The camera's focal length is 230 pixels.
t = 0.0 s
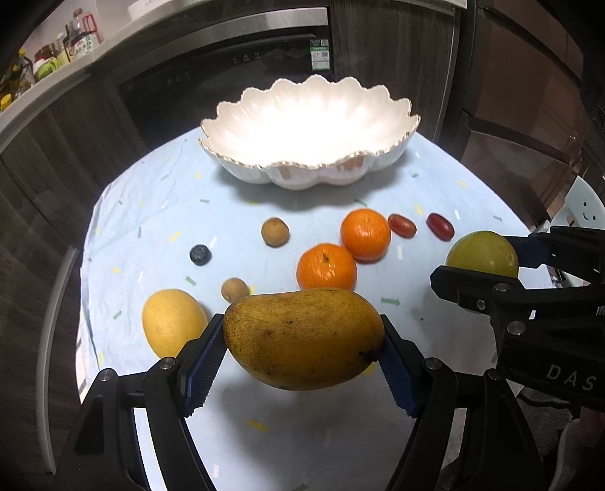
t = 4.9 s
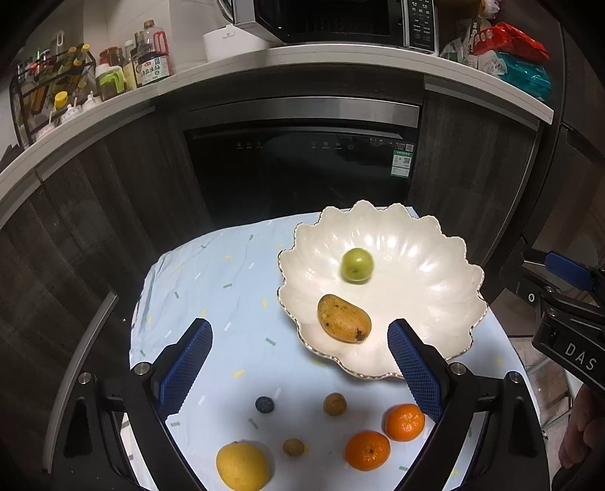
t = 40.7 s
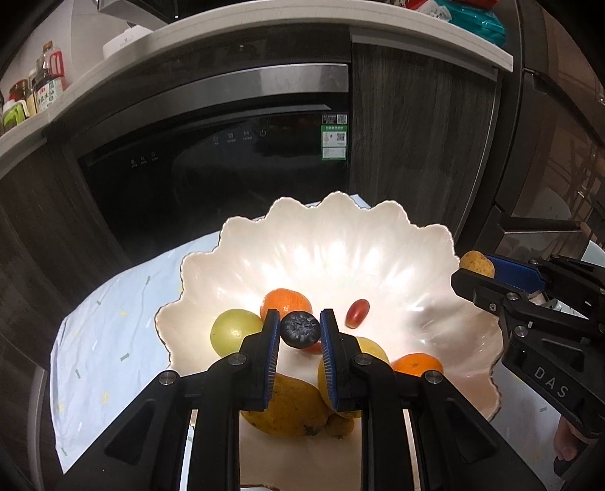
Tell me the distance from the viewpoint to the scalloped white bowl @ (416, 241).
~22.3 cm
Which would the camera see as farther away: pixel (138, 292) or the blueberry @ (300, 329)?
pixel (138, 292)
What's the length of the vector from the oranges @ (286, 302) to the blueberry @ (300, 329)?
~7.4 cm
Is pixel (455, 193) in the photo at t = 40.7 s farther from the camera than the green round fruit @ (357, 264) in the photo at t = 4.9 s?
yes
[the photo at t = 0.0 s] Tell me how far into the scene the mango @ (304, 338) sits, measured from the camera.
~8.8 cm
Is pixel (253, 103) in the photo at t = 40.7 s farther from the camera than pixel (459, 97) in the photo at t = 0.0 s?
no
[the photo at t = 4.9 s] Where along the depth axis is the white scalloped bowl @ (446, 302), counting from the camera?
~28.2 cm
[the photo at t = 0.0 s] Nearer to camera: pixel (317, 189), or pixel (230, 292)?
pixel (230, 292)
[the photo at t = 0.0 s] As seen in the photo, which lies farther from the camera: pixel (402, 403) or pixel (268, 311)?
pixel (268, 311)
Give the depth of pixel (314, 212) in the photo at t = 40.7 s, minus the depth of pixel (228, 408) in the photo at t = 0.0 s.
11.2 cm
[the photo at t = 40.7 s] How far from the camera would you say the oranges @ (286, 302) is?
~18.4 cm
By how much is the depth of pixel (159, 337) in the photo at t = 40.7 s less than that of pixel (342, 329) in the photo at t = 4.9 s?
10.6 cm
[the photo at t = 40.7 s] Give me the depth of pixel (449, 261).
~19.5 cm
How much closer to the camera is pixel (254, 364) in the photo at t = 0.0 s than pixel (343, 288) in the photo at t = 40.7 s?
15.2 cm
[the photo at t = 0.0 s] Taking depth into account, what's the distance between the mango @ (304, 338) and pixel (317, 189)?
~20.3 cm
